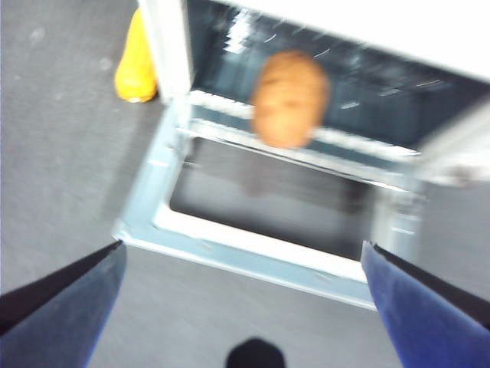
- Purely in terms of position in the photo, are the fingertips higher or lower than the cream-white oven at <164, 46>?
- lower
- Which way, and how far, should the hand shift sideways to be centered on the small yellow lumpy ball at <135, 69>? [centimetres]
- 12.3 cm to the left
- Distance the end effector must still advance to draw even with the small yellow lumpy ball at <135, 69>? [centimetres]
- 27.6 cm
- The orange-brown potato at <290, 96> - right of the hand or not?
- yes
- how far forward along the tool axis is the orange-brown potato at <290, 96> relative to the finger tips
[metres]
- 0.169 m
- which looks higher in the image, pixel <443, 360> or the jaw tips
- the jaw tips
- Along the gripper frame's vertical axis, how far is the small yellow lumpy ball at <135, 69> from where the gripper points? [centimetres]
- 5.1 cm up
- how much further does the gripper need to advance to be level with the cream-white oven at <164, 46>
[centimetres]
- 18.7 cm
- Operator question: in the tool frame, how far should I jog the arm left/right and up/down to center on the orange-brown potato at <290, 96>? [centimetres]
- 3.2 cm to the right, 3.6 cm up
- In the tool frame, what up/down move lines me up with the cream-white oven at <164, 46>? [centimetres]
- 7.4 cm up
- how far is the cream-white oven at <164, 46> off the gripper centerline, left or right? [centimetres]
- 6.9 cm to the left
